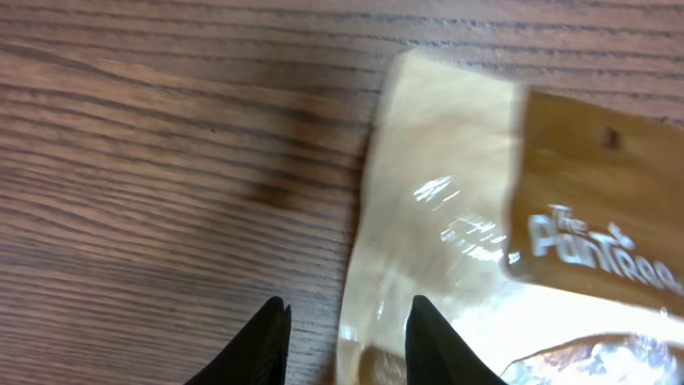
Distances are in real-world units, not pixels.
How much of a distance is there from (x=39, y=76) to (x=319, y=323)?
0.133 metres

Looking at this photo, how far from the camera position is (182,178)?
0.125 meters

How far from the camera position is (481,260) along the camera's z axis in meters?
0.128

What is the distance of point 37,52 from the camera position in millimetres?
116

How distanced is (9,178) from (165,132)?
0.061 meters

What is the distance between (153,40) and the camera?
0.378 feet

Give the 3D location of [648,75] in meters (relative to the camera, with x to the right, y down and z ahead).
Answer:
(0.105, -0.041, 0.118)

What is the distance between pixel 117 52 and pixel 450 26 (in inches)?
4.43

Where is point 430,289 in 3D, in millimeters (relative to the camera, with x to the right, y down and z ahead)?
(32, 36, 129)

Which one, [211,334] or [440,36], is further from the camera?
[211,334]

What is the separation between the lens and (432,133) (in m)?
0.121

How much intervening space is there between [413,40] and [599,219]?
0.306 ft

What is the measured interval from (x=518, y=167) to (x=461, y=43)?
4.7 cm

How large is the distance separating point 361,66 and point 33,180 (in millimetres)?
125

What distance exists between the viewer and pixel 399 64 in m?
0.117

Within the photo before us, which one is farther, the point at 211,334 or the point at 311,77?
the point at 211,334

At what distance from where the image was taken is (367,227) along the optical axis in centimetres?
12.9

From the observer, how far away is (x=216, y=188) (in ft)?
0.414

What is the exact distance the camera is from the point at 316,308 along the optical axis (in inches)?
5.37

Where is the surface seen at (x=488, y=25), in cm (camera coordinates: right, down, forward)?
(4.8, -5.6, 11.5)

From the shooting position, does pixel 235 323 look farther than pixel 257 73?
Yes
